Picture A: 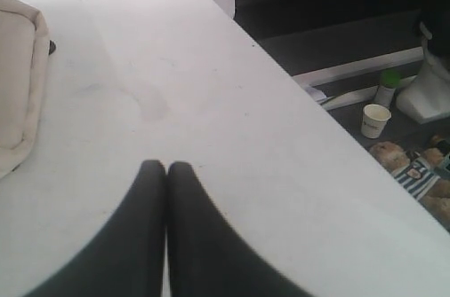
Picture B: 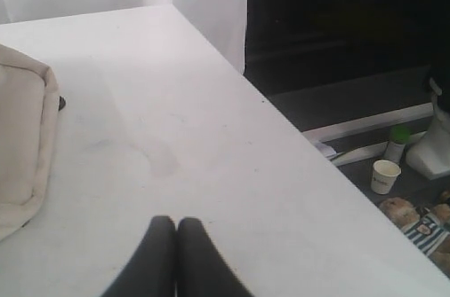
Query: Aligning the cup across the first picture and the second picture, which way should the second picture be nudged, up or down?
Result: up
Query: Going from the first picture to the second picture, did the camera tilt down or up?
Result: up
